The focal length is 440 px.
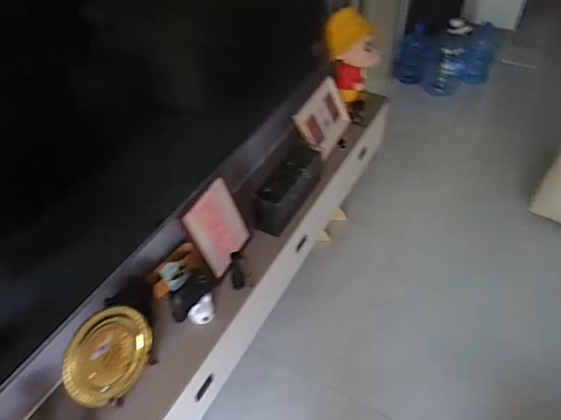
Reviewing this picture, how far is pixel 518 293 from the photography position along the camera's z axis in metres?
1.572

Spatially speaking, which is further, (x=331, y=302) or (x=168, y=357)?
(x=331, y=302)

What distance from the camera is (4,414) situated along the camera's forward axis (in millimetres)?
1022

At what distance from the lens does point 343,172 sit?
5.863 feet

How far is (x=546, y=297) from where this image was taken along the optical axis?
4.928ft

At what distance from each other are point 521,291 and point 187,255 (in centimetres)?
117.9

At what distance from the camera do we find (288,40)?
169.7 cm

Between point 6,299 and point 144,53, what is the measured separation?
1534 millimetres

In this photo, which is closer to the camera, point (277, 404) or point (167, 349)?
point (167, 349)

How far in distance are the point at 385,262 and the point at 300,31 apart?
3.228 feet

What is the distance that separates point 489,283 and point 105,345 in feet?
4.428

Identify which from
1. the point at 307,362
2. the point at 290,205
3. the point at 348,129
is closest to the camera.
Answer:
the point at 290,205

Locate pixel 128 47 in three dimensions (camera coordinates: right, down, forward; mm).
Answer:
(-900, -963, 2600)

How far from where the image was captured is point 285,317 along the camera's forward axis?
1.704 m

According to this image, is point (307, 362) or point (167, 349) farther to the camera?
point (307, 362)

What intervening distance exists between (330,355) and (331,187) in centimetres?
63.9

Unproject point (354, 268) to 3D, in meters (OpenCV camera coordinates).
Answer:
(0.309, 0.246, 1.832)

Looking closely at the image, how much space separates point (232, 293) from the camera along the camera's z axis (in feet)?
4.330

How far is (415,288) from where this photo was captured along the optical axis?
1.749 meters

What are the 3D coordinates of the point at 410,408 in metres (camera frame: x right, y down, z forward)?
(0.455, 0.695, 1.533)

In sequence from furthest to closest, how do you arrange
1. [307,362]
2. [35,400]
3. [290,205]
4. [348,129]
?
[348,129] → [307,362] → [290,205] → [35,400]

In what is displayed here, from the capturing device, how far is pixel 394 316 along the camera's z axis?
5.591 ft

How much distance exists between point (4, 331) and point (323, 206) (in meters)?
1.509
